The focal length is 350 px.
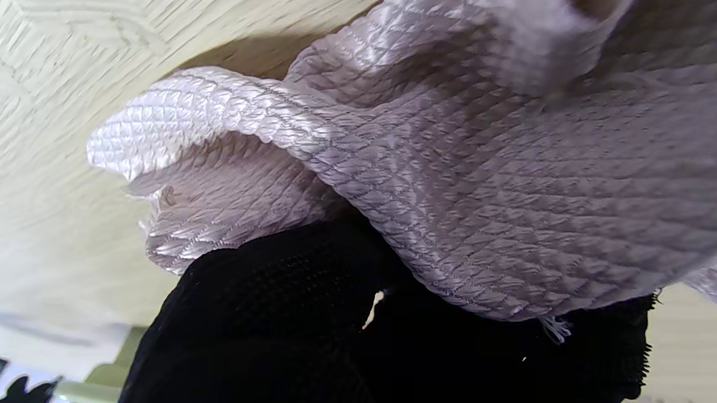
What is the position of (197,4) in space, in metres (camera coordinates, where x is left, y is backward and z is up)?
(0.037, -0.081, 0.045)

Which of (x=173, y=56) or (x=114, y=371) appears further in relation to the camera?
(x=114, y=371)

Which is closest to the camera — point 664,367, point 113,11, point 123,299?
point 113,11

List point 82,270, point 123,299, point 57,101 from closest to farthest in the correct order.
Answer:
1. point 57,101
2. point 82,270
3. point 123,299

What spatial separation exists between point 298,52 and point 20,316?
487mm

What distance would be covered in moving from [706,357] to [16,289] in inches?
19.38

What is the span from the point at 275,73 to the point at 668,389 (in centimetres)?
31.4

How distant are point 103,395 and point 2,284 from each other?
0.422 feet

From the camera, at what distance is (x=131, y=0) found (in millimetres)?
82

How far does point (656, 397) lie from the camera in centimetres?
24.8

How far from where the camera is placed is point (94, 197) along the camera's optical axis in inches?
6.11

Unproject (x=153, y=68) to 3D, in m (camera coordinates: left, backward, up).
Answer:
(0.056, -0.096, 0.037)

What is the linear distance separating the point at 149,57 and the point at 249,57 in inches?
1.12

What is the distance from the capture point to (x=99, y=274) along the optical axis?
232 millimetres

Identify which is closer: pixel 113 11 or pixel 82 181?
pixel 113 11

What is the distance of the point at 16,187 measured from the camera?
15.8 cm

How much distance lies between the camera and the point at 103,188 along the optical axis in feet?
0.486

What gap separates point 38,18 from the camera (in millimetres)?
90

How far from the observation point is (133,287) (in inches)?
9.54

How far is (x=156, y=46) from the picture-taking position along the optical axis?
91 mm

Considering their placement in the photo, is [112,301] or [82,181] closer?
[82,181]

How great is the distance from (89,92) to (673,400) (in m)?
0.386

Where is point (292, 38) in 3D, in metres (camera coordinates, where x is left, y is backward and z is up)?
(0.015, -0.082, 0.038)
